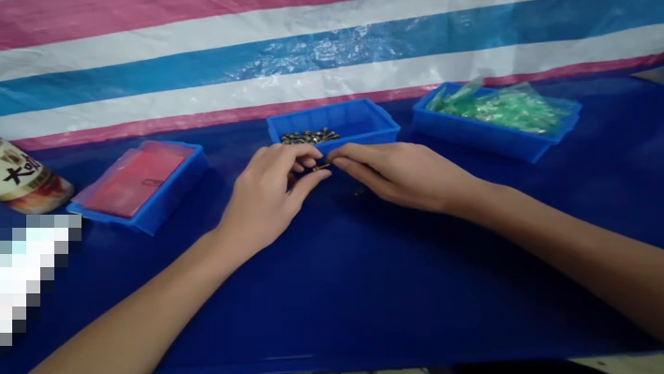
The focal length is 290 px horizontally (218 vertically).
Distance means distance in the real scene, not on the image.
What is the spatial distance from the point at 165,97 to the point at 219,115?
0.100m

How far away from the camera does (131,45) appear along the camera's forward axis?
349 millimetres

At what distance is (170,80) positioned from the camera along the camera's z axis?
416 millimetres

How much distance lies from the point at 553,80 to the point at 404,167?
0.431 m

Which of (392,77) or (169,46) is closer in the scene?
(169,46)

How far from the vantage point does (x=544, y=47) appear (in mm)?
451

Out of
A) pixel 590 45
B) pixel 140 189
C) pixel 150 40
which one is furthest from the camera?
pixel 590 45

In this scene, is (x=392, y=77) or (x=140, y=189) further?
(x=392, y=77)

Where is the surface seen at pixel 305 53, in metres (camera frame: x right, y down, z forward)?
(-0.041, -0.280, 0.426)

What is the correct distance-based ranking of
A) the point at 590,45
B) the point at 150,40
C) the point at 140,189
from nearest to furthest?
the point at 140,189 → the point at 150,40 → the point at 590,45

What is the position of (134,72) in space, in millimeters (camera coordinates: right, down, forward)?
(-313, -235, 386)

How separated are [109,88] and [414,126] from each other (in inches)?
18.88

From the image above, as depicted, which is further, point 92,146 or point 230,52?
point 92,146

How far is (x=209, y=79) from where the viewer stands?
1.408 feet

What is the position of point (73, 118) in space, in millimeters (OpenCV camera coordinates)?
(-441, -146, 414)

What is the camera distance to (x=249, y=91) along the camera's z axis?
0.441 meters

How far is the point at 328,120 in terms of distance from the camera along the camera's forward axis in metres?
0.409

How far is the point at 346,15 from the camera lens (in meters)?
0.389

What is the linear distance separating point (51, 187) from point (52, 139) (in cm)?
19.7

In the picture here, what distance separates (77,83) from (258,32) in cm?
31.0

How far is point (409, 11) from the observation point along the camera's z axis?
397 millimetres

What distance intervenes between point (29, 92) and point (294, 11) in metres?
0.453

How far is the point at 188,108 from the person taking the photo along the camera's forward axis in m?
0.454
